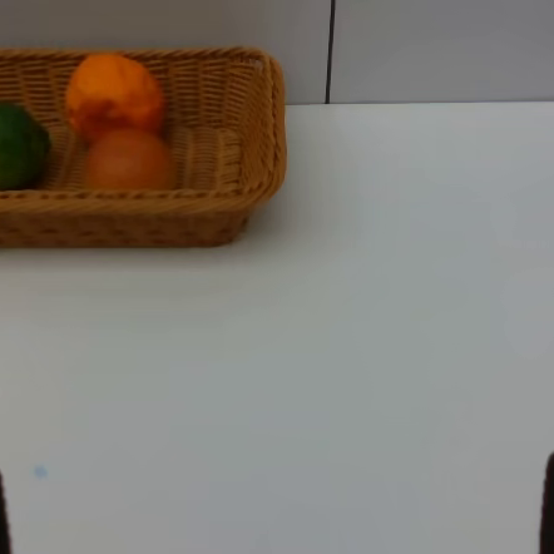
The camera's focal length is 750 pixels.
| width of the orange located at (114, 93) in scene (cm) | 7.1 |
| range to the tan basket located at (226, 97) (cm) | 63.3 |
